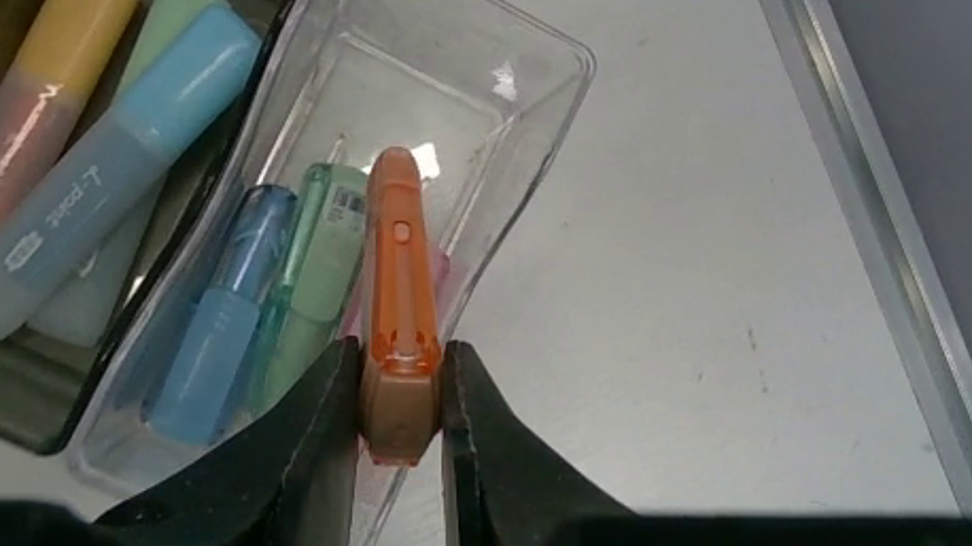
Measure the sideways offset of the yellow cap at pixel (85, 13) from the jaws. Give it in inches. 4.0 in to the left
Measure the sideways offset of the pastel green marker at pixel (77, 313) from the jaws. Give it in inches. 4.1 in to the left
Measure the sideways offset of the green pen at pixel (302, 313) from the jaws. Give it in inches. 1.4 in to the left
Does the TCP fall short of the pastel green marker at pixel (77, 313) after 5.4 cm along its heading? yep
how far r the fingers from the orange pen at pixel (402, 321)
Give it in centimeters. about 1.5 cm
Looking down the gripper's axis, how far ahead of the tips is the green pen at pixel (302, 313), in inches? about 2.9 in
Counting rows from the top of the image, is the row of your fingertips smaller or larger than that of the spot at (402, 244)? larger
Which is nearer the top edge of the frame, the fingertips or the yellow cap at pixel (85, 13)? the yellow cap at pixel (85, 13)
